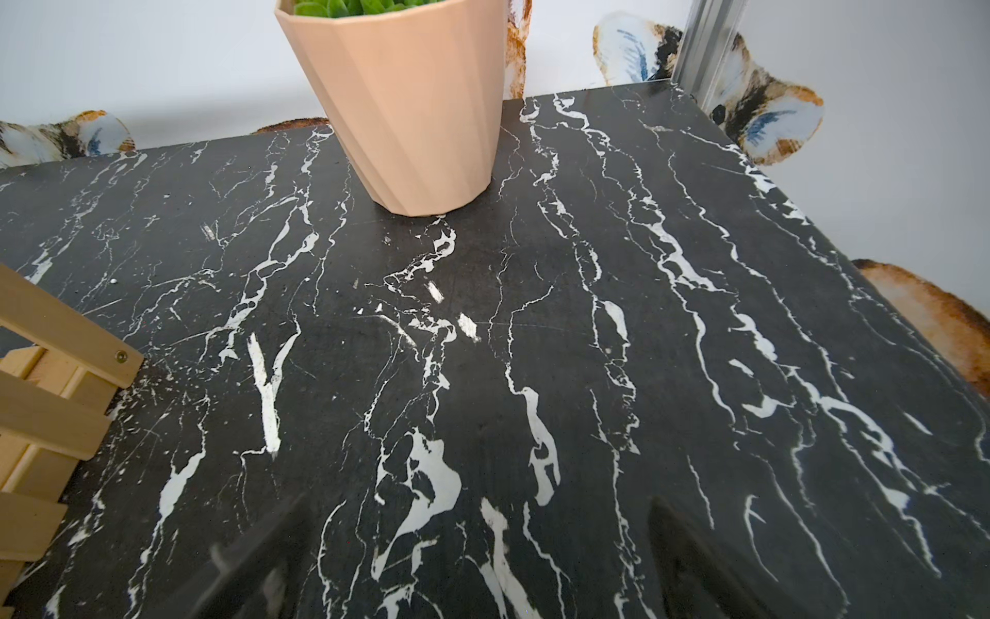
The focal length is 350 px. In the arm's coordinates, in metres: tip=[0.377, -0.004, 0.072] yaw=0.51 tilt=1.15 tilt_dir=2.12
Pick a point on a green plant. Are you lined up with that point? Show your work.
Green plant: pixel (407, 108)
Going straight down, the gripper lands at: (495, 546)
Error right in the picture ≈ -0.043 m
Error up in the picture ≈ 0.188 m
Picture right, in the arm's axes = (cos(yaw), sin(yaw)) = (cos(0.51), sin(0.51)) = (0.873, 0.488)
Picture up, in the arm's axes = (-sin(yaw), cos(yaw)) = (-0.488, 0.873)
Move = error right × picture right + error up × picture up = -0.043 × (0.873, 0.488) + 0.188 × (-0.488, 0.873) = (-0.129, 0.143) m
New position = tip + move = (0.377, -0.004) + (-0.129, 0.143) = (0.248, 0.139) m
Length of the move = √((-0.129)² + 0.143²) = 0.193 m
Lined up (within 0.02 m)? 0.193 ≥ 0.02, so no
